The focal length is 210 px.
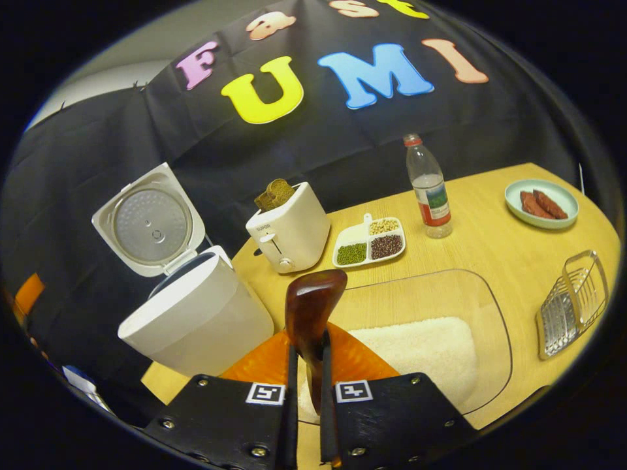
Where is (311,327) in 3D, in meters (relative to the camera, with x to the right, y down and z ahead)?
(-0.001, 0.053, 0.096)

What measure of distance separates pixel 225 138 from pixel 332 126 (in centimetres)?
44.5

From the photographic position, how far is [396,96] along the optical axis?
1.701ft

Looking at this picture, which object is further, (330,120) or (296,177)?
(296,177)

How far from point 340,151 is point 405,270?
544 mm

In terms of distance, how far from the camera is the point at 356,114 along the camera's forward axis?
1.977 ft

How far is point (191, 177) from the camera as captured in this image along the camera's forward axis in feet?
2.761

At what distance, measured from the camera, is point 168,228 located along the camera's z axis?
39.1cm

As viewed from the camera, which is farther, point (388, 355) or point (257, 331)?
point (257, 331)

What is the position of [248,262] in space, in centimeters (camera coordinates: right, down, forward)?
(-22.8, 11.1, 71.0)

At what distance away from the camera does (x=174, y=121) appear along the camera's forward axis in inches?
27.02

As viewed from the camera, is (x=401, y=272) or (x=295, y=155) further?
(x=295, y=155)

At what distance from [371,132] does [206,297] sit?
2.356ft

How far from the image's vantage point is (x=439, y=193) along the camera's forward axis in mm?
326

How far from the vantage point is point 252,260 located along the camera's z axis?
2.313 ft

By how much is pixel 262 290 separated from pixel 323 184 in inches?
19.82

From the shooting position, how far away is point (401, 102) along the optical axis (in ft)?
1.722

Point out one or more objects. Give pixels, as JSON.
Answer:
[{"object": "light wooden table", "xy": [496, 248]}]
